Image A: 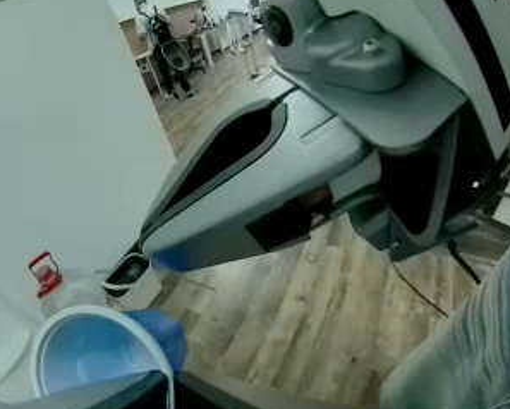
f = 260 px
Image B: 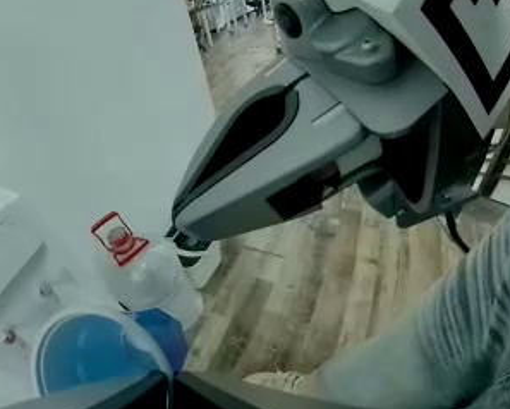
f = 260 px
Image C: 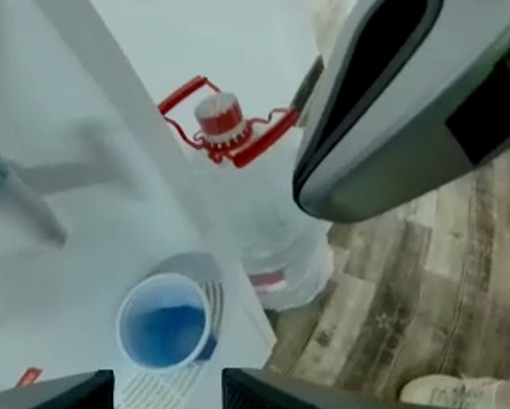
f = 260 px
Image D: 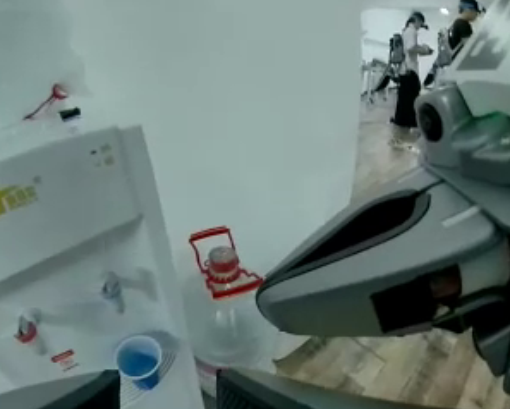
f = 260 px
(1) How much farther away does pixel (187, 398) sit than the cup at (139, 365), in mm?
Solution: 174 mm
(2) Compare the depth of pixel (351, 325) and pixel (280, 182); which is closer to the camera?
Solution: pixel (351, 325)
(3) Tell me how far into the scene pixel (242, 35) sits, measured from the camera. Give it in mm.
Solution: 628 mm
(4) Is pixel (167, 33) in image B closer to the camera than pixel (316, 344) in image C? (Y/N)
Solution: N
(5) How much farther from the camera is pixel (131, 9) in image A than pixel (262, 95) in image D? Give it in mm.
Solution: 3170 mm
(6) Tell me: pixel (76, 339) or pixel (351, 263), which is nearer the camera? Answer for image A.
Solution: pixel (76, 339)
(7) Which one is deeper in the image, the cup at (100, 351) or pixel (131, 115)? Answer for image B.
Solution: pixel (131, 115)
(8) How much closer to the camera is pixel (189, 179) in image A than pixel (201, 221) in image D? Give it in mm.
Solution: 559 mm
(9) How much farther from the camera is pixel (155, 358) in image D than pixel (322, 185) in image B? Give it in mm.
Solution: 217 mm
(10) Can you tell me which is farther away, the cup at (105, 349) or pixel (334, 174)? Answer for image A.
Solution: the cup at (105, 349)
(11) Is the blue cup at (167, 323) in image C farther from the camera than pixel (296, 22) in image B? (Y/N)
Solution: Y
